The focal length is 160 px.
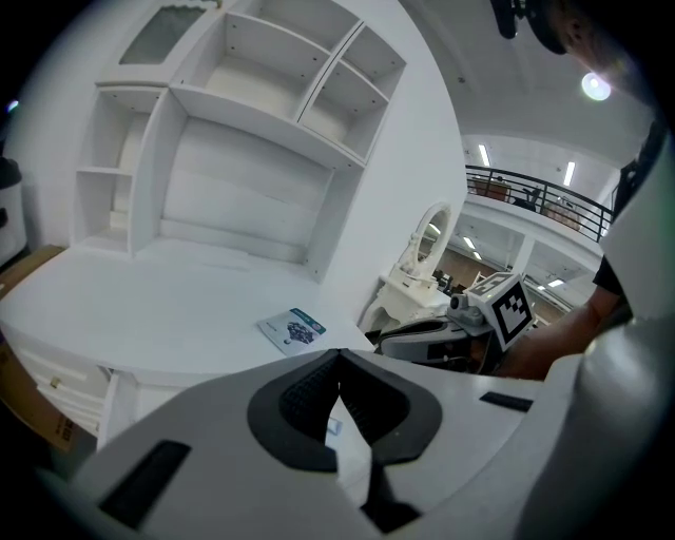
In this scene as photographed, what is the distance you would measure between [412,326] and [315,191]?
726 millimetres

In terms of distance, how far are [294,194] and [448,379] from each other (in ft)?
2.58

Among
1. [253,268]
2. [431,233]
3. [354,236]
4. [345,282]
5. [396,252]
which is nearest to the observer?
[253,268]

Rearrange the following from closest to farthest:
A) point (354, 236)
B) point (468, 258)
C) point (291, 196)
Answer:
point (291, 196) → point (354, 236) → point (468, 258)

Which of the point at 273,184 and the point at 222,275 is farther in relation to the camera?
the point at 273,184

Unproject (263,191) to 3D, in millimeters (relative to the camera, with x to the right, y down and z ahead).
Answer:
(-315, -345, 613)

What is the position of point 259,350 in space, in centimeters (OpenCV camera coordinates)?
(-14.8, 15.5, 27.4)

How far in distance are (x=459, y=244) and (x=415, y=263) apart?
178.24 inches

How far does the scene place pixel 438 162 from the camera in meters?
1.06

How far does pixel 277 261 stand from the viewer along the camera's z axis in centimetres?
75.2

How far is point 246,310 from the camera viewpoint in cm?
35.7

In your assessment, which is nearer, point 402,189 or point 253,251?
point 253,251

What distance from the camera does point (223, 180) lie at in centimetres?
51.5

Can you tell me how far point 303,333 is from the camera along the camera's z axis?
0.36 metres

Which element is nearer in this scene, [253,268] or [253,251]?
[253,268]

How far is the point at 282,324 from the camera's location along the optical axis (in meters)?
0.36

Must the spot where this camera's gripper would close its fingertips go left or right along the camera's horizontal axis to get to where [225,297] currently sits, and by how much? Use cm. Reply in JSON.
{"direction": "left", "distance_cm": 29.4}

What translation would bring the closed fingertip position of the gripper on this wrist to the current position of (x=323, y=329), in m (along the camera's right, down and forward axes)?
(-0.043, 0.105, 0.305)

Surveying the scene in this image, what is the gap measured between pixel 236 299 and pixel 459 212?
2.29 metres

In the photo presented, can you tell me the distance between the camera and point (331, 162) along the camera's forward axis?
1.993 feet

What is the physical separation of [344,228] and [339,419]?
617mm

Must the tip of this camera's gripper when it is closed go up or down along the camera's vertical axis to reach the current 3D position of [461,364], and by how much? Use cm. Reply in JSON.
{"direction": "down", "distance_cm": 5.8}

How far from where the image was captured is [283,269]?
2.238ft

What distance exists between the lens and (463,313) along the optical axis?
0.568ft

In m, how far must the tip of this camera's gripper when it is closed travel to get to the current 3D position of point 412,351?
0.11

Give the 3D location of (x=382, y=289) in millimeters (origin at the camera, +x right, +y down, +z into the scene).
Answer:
(382, 153, 1288)

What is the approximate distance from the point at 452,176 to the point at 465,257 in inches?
181.90
